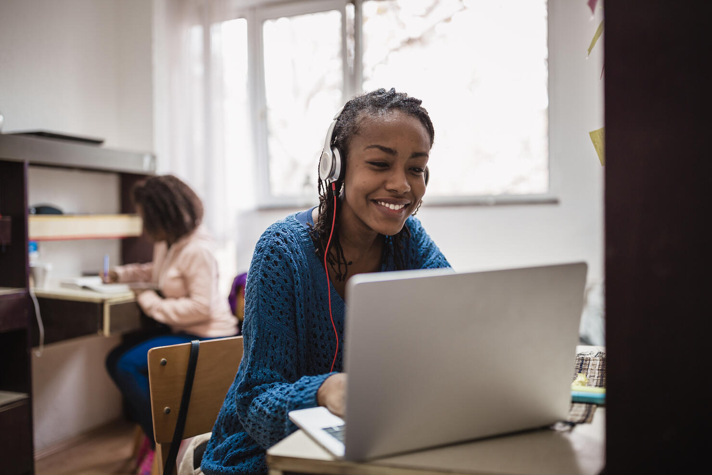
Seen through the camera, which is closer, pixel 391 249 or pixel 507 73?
pixel 391 249

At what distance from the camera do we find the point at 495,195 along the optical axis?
3.03 metres

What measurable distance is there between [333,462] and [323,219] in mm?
615

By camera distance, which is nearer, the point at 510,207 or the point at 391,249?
the point at 391,249

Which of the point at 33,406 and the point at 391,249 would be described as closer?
the point at 391,249

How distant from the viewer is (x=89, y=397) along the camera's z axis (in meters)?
2.82

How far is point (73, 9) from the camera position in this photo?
274 cm

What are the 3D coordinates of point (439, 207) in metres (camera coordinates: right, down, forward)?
(0.47, -0.17, 3.08)

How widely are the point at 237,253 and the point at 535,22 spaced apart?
6.89 ft

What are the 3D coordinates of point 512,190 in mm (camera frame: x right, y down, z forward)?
(856, -256, 3018)

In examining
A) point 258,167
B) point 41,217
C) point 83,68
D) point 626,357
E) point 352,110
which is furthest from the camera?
point 258,167

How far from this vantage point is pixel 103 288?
7.71 feet

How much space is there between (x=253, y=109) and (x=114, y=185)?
92 centimetres

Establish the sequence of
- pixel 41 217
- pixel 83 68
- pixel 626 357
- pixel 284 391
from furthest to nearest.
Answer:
pixel 83 68 → pixel 41 217 → pixel 284 391 → pixel 626 357

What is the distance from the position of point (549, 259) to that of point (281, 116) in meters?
1.76

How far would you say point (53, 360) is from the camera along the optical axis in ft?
8.61

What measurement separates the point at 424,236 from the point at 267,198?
2236 mm

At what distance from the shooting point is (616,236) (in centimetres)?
58

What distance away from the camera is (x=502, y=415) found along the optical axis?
69 centimetres

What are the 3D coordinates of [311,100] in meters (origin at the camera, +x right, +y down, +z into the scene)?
(-0.26, -0.81, 3.27)

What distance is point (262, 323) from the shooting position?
91 centimetres

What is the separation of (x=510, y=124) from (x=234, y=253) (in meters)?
1.75

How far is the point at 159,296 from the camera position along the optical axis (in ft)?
7.95
